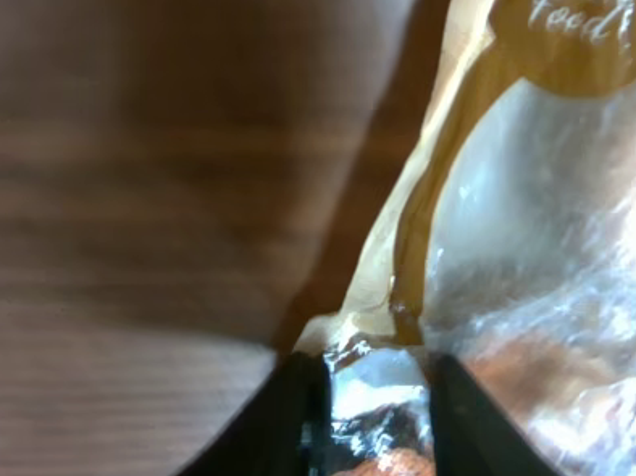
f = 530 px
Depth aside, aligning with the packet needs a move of 5 centimeters to the right and 2 centimeters up.
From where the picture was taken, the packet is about 10 centimeters away.
